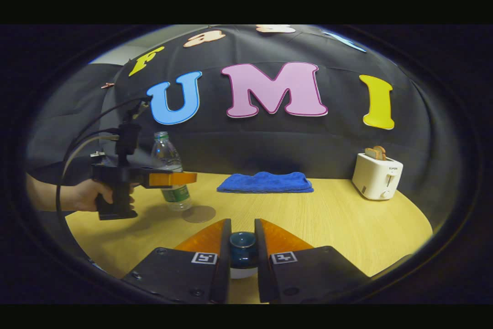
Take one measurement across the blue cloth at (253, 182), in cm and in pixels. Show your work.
True size ≈ 35.6 cm
Opposite edges: (222, 182), (310, 182)
Size in pixels = 310 - 222 = 88 px
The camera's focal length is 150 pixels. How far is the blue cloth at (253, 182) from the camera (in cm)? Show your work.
Depth = focal length * true size / size in pixels = 150 * 35.6 / 88 = 60.7 cm
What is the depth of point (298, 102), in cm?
46.2
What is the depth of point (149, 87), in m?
0.584
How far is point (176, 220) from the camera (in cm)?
38.1
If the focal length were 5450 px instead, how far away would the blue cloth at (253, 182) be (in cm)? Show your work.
Depth = focal length * true size / size in pixels = 5450 * 35.6 / 88 = 2204.8 cm
